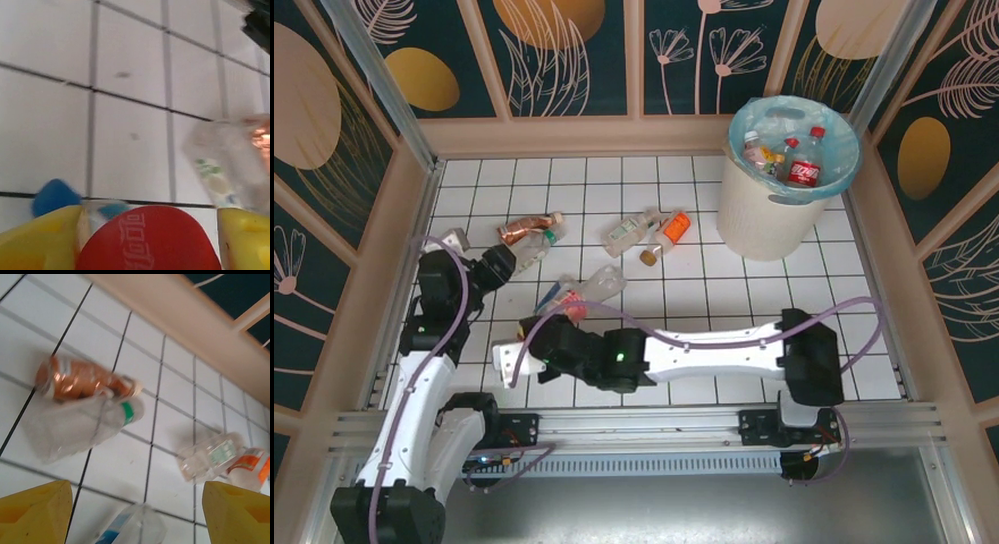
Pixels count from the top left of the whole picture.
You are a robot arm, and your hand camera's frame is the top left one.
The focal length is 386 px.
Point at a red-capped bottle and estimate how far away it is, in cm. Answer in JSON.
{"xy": [149, 263], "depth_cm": 6.9}
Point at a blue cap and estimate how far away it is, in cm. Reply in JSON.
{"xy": [56, 196], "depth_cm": 26.9}
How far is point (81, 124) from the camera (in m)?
0.341
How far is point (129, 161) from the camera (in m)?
0.364
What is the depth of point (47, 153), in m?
0.311
